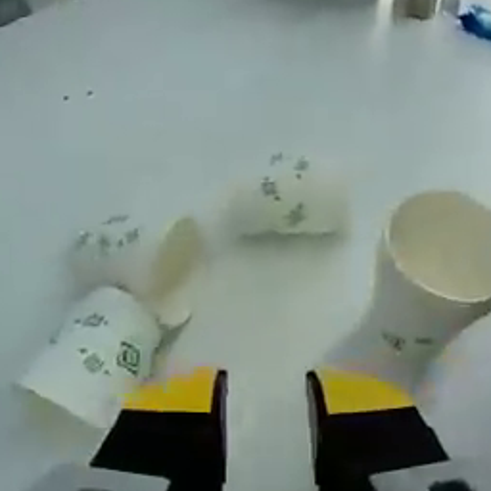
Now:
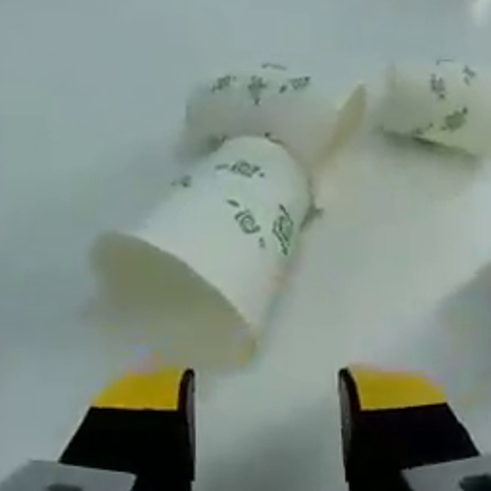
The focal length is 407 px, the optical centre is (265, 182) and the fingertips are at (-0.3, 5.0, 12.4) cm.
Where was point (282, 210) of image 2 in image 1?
[125, 345]
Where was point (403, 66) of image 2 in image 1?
[242, 176]
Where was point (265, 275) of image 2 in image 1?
[115, 396]
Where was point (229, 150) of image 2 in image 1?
[89, 301]
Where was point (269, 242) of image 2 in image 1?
[115, 372]
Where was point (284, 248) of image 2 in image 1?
[134, 371]
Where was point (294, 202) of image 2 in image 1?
[138, 334]
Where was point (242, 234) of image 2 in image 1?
[90, 374]
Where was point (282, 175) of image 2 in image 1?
[124, 317]
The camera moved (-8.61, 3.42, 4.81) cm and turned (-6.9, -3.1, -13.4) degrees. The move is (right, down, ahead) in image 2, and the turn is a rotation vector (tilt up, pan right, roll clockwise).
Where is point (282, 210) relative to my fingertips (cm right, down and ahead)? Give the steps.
In image 1: (125, 345)
Lens distortion: too large to triangulate
Depth ≈ 16.0 cm
Right of the camera = (x − centre x) × depth ÷ focal length = (282 − 265) × 16.0 ÷ 407 = 0.7 cm
Down from the camera = (y − centre y) × depth ÷ focal length = (210 − 182) × 16.0 ÷ 407 = 1.1 cm
From the fingertips = (right, down, depth) − fingertips = (0.7, 1.1, 16.0) − (-0.3, 5.0, 12.4) = (1.0, -3.9, 3.6) cm
Between the fingers? no
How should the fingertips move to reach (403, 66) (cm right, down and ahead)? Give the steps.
In image 1: (242, 176)
Lens distortion: too large to triangulate
Depth ≈ 24.9 cm
Right of the camera ≈ 9.1 cm
Down from the camera ≈ -7.7 cm
From the fingertips = (right, down, depth) − fingertips = (9.1, -7.7, 24.9) − (-0.3, 5.0, 12.4) = (9.4, -12.7, 12.5) cm
Between the fingers? no
